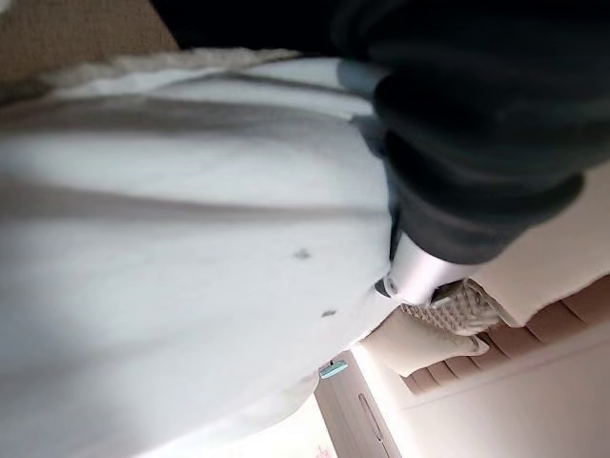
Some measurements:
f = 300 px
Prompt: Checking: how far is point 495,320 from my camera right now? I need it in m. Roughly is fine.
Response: It's about 1.00 m away.

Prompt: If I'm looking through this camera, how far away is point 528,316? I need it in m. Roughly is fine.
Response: 0.93 m, roughly.

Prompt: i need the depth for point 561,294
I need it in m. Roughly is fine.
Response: 0.86 m, roughly.

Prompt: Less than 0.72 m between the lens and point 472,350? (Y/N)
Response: N

